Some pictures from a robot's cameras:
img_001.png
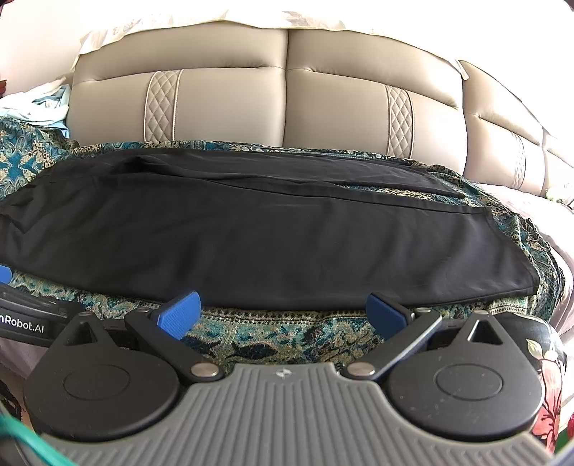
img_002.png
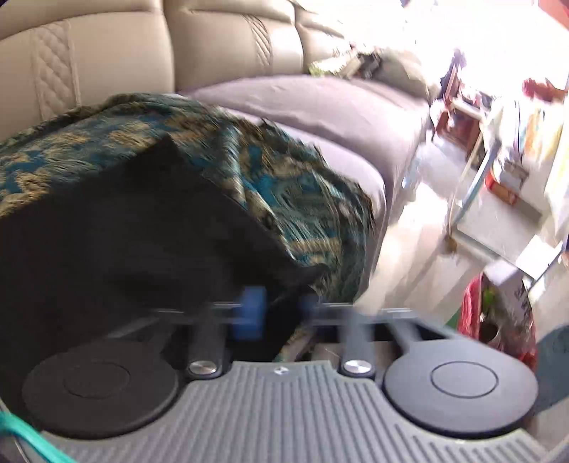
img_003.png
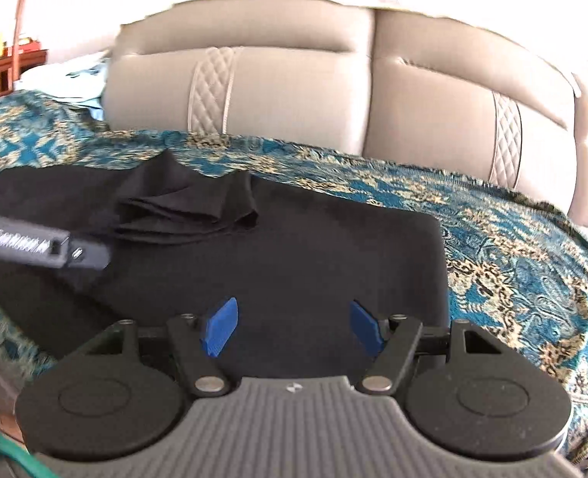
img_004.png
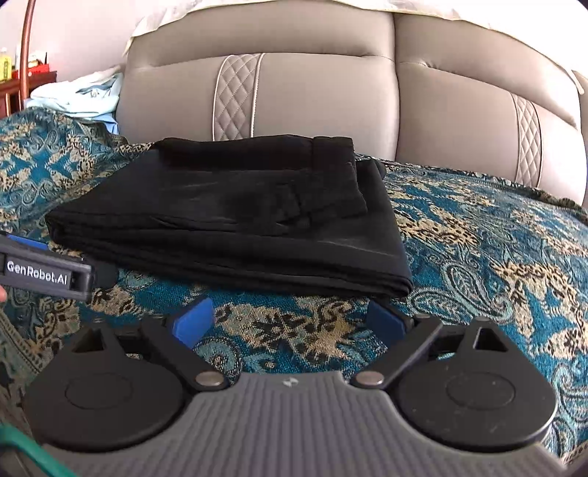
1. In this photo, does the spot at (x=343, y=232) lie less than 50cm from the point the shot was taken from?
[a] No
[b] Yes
b
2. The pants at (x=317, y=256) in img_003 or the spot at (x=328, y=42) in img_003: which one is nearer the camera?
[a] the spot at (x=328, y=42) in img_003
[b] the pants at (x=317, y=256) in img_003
b
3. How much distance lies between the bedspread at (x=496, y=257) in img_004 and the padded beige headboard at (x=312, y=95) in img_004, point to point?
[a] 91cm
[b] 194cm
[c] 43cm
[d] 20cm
c
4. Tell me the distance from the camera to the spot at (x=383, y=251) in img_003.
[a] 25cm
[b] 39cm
a
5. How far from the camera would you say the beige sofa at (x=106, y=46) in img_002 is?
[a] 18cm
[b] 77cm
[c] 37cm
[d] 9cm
c
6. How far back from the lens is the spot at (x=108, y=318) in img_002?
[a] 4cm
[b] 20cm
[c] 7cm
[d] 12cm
d
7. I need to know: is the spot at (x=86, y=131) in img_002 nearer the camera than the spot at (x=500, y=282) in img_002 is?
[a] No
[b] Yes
b
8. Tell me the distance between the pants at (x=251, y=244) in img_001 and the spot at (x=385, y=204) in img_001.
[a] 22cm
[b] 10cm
a
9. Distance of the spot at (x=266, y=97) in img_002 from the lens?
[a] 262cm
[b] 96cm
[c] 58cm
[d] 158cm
c
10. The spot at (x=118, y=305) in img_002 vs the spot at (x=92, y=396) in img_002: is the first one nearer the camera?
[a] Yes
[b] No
b
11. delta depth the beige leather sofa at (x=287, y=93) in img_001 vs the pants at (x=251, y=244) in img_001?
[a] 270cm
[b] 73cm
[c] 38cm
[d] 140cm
c
